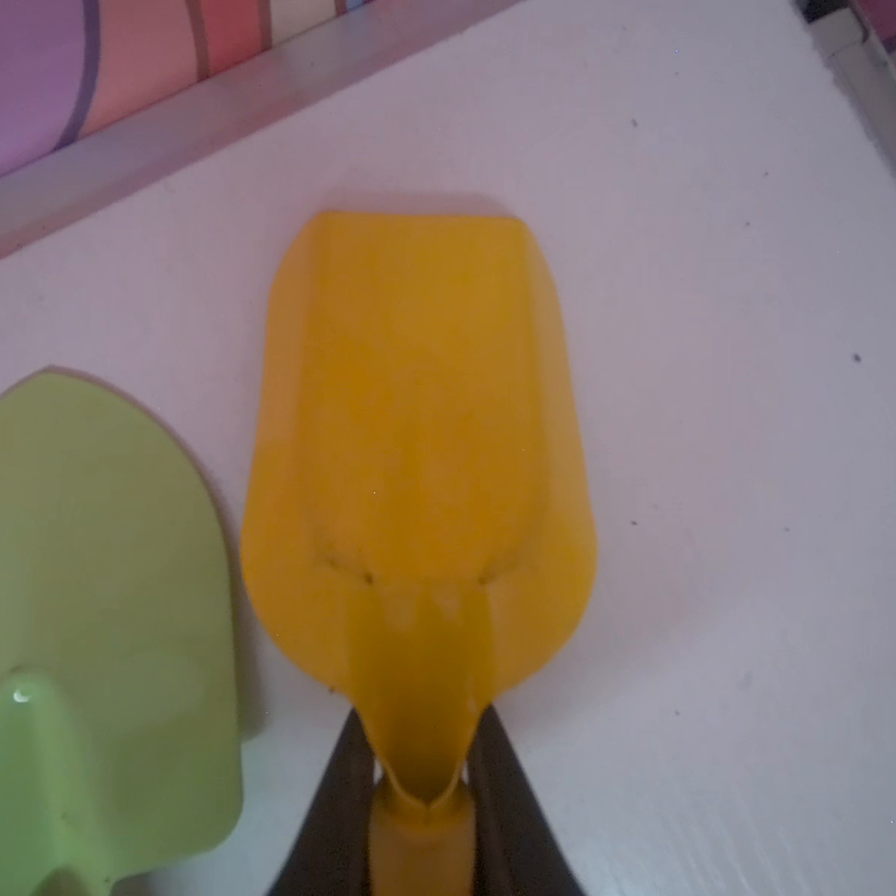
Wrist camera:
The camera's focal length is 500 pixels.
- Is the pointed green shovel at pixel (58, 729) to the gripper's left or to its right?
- left
